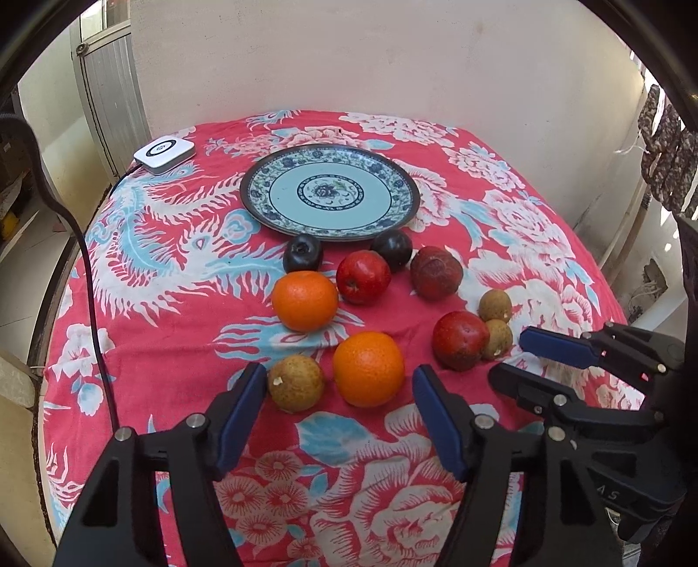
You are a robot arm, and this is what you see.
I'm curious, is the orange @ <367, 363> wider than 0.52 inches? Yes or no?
Yes.
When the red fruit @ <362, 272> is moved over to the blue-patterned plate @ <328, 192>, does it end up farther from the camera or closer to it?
Farther.
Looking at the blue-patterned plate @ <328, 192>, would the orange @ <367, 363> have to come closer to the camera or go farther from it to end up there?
Farther.
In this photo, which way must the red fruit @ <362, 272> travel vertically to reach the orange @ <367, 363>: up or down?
Down.
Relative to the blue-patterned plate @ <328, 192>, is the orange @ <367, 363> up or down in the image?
Down.
